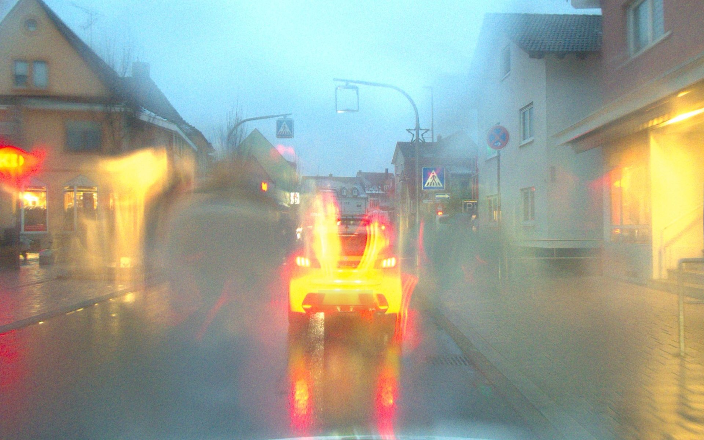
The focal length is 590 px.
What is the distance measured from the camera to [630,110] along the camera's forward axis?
10720mm

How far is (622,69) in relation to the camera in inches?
543

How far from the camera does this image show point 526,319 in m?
8.69

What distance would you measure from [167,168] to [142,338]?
2575 cm

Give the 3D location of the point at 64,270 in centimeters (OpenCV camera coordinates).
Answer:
(-879, 153, 1775)

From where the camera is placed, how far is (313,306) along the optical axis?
812 centimetres

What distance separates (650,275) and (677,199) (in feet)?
5.40

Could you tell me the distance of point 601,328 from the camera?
7764 millimetres

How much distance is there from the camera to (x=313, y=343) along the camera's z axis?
809cm

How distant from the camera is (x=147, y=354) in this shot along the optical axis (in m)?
6.86

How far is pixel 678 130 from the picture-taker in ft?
37.5

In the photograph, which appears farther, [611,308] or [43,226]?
[43,226]

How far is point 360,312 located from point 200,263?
14570 mm

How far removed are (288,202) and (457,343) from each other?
42.9 m

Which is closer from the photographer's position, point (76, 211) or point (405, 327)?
point (405, 327)

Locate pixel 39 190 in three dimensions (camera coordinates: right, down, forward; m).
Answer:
(-16.78, -1.28, 31.17)

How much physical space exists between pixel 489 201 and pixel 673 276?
14512mm

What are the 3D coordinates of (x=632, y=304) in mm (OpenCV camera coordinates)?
(4419, 1352, 9516)

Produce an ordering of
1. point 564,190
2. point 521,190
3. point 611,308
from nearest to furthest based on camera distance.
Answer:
1. point 611,308
2. point 564,190
3. point 521,190

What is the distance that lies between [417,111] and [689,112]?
10.9 m

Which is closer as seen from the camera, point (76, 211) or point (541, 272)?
point (541, 272)

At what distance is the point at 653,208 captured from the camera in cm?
1156

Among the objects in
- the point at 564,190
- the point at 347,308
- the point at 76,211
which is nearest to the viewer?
the point at 347,308
